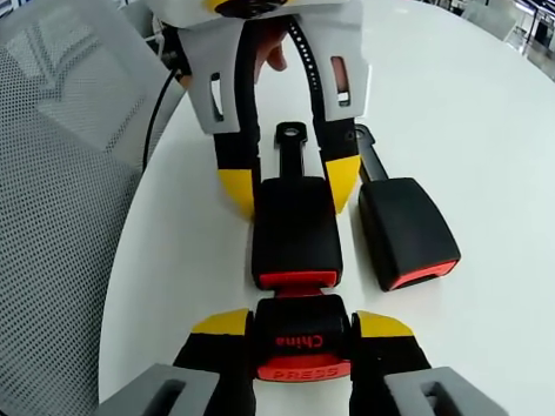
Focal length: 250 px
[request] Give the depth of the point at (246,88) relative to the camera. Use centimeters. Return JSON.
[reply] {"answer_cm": 12.3}
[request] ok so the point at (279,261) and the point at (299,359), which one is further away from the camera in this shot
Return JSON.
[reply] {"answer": "point at (279,261)"}
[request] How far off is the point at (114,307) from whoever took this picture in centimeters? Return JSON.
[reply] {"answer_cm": 15.0}
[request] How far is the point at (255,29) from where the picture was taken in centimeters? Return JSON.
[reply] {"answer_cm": 10.7}
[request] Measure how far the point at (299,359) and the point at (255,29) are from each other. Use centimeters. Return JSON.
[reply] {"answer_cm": 16.5}
